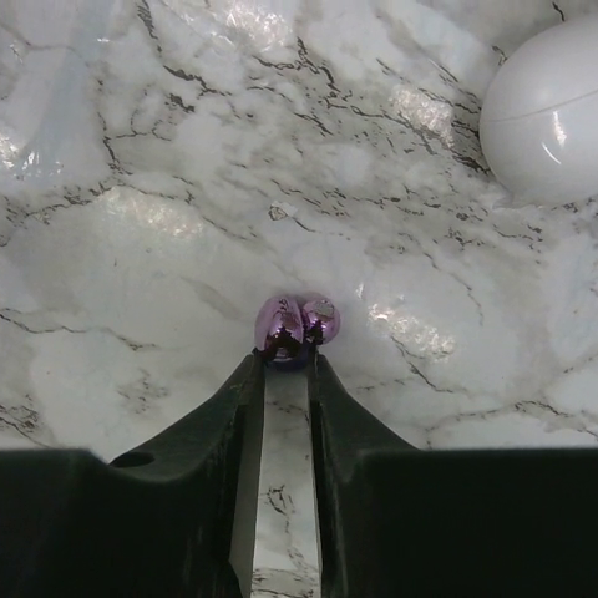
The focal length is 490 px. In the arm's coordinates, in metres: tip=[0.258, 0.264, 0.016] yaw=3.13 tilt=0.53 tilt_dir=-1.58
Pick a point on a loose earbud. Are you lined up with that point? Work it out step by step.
Loose earbud: pixel (300, 322)
Going straight down, the gripper lands at: (286, 366)
Error right in the image ≈ 0.005 m
Error up in the image ≈ 0.016 m
Image right, in the arm's axes = (cos(yaw), sin(yaw)) = (cos(3.13), sin(3.13)) = (-1.000, 0.012)
Image up, in the arm's axes = (-sin(yaw), cos(yaw)) = (-0.012, -1.000)
Move = error right × image right + error up × image up = 0.005 × (-1.000, 0.012) + 0.016 × (-0.012, -1.000) = (-0.005, -0.016) m
New position = tip + move = (0.258, 0.264) + (-0.005, -0.016) = (0.253, 0.248) m
Distance to move = √((-0.005)² + (-0.016)²) = 0.017 m
Lined up (within 0.02 m)? 0.017 < 0.02, so yes
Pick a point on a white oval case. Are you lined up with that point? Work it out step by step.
White oval case: pixel (594, 94)
Going straight down, the gripper lands at: (286, 366)
Error right in the image ≈ 0.068 m
Error up in the image ≈ 0.075 m
Image right, in the arm's axes = (cos(yaw), sin(yaw)) = (cos(3.13), sin(3.13)) = (-1.000, 0.012)
Image up, in the arm's axes = (-sin(yaw), cos(yaw)) = (-0.012, -1.000)
Move = error right × image right + error up × image up = 0.068 × (-1.000, 0.012) + 0.075 × (-0.012, -1.000) = (-0.069, -0.074) m
New position = tip + move = (0.258, 0.264) + (-0.069, -0.074) = (0.189, 0.190) m
Distance to move = √((-0.069)² + (-0.074)²) = 0.101 m
Lined up (within 0.02 m)? 0.101 ≥ 0.02, so no
